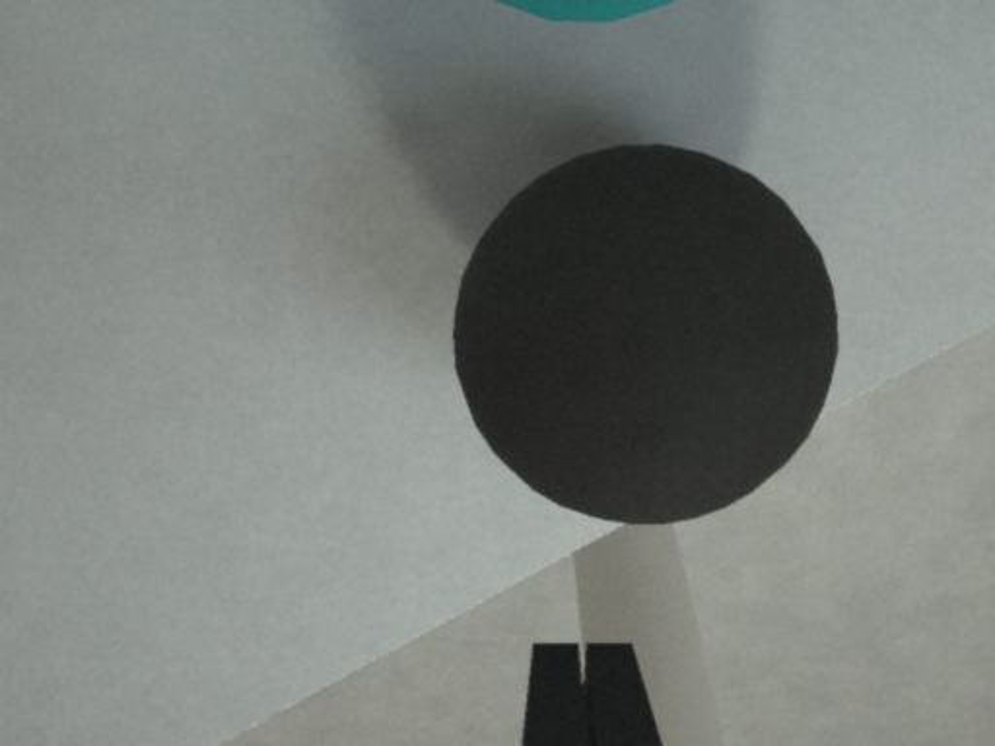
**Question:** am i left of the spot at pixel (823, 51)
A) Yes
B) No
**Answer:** A)

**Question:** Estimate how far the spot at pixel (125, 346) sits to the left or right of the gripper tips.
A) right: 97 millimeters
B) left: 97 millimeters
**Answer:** B)

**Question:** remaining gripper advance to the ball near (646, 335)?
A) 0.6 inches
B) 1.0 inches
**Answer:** B)

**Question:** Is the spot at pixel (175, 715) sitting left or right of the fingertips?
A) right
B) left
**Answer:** B)

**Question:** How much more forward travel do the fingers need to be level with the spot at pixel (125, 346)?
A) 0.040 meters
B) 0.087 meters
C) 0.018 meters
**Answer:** B)

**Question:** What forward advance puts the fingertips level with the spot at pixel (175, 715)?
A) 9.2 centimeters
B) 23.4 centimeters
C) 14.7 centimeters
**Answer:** A)

